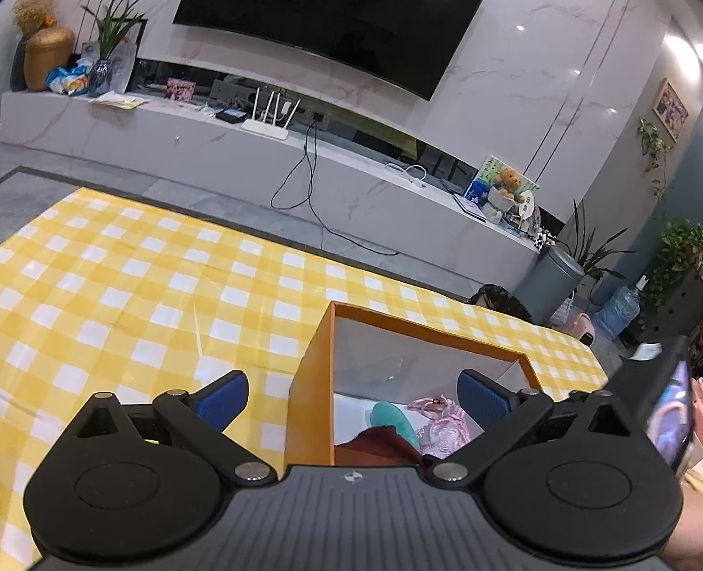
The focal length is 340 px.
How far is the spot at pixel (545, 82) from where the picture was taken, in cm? 128.2 centimeters
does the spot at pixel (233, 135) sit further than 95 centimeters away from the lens yes
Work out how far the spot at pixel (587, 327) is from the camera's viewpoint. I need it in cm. 136.4 centimeters
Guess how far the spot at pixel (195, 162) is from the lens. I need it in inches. 49.0 inches
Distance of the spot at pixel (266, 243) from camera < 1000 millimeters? yes
